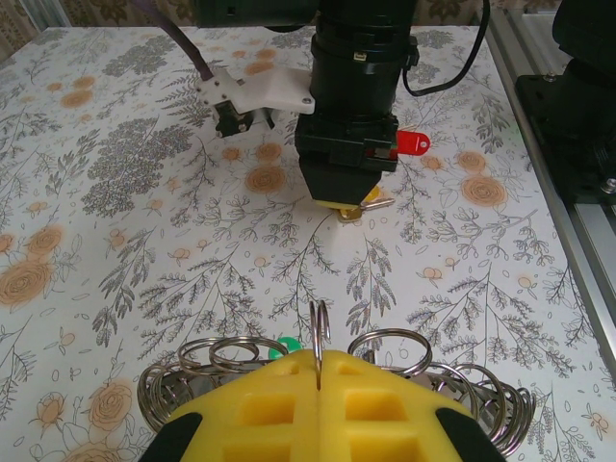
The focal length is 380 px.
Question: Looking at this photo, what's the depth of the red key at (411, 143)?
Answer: Somewhere near 15 in.

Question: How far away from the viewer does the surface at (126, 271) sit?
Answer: Somewhere near 12 in.

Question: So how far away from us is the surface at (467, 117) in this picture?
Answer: 16 in.

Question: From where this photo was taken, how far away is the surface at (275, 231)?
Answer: 13 in or so.

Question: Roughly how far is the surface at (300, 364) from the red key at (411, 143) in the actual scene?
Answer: 13 in

